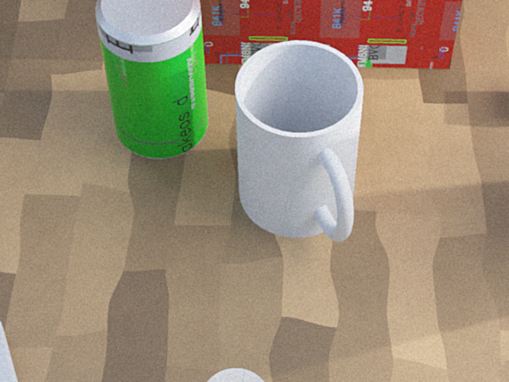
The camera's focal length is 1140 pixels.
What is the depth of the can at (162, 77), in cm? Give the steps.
Physical size ≈ 6.4 cm
Edges: (107, 81), (205, 74)
Size in pixels = sqrt((205 - 107)^2 + (81 - 74)^2) = 98 px
Distance from the camera = focal length * physical size / size in pixels = 1140 * 6.4 / 98 = 74.4 cm
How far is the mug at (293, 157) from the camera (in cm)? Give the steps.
Physical size ≈ 13.0 cm
Edges: (287, 237), (302, 41)
Size in pixels = sqrt((302 - 287)^2 + (237 - 41)^2) = 197 px
Distance from the camera = focal length * physical size / size in pixels = 1140 * 13.0 / 197 = 75.2 cm
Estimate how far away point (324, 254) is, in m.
0.749
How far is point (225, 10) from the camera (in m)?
0.803
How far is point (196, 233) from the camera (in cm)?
75.9
